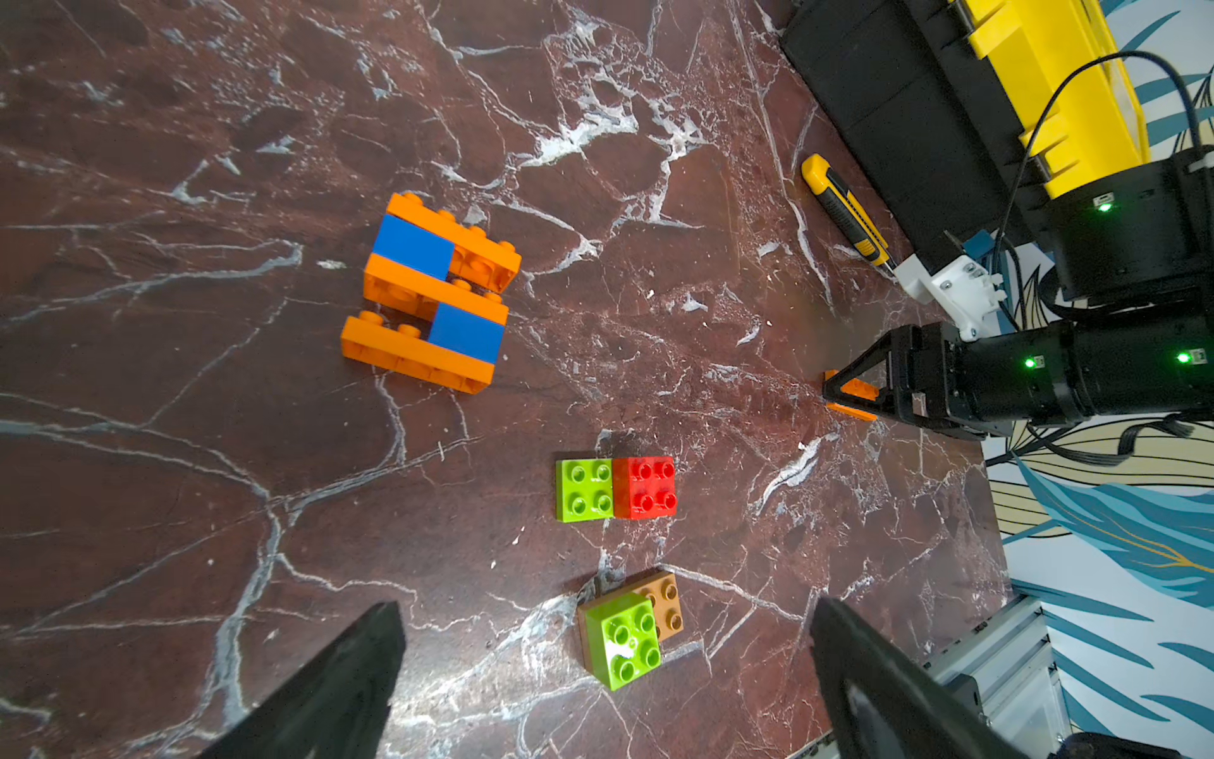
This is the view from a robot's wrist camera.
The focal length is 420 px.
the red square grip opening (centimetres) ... 4
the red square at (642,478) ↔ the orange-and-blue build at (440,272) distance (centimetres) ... 14
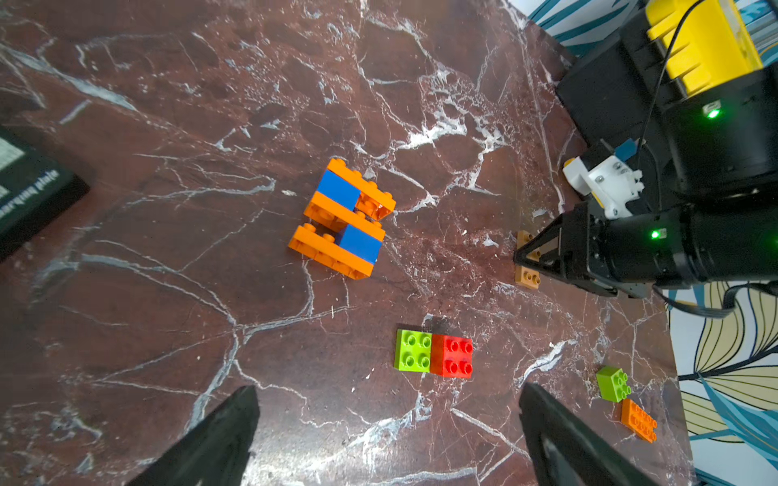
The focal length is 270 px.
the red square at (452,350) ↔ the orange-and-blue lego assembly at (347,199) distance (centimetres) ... 15
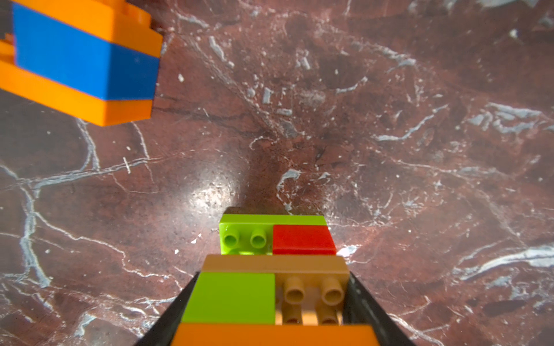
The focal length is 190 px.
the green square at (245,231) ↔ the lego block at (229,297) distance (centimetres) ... 4
